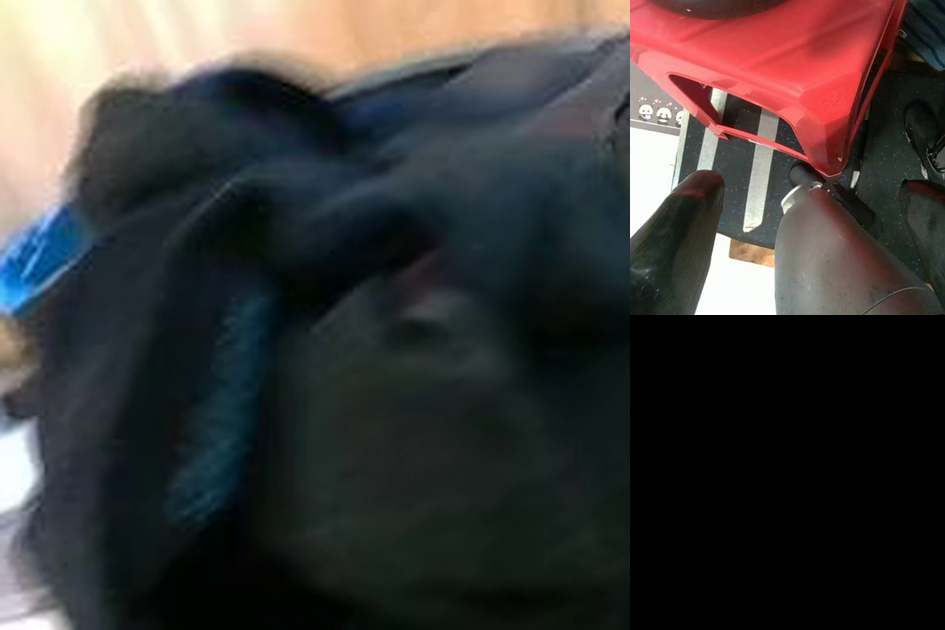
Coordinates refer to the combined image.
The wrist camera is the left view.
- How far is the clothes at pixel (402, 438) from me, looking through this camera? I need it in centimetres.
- Approx. 22.4 centimetres.
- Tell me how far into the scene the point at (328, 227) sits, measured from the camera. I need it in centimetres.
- Approx. 24.5 centimetres.
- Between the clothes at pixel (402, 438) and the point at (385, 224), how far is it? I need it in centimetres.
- Approx. 4.6 centimetres.
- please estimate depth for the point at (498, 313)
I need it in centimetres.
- Approx. 24.8 centimetres.
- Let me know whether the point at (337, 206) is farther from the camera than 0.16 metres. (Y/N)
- Y.
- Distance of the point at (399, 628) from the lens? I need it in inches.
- Approx. 9.3 inches.
